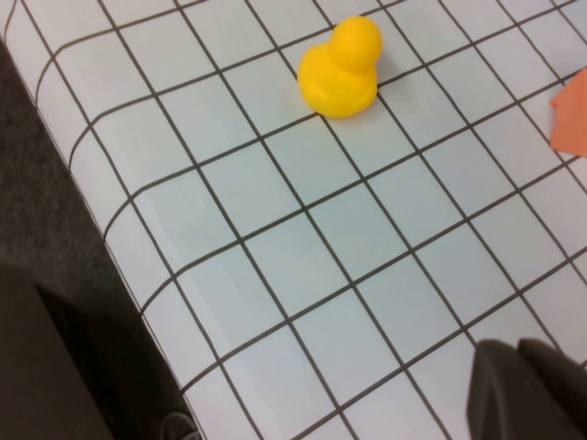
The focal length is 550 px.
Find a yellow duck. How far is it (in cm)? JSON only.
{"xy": [341, 70], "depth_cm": 30.6}
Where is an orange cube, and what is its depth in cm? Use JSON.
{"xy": [570, 118], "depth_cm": 31.1}
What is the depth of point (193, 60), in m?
0.326
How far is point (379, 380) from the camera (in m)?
0.266
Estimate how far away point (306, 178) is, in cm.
30.3
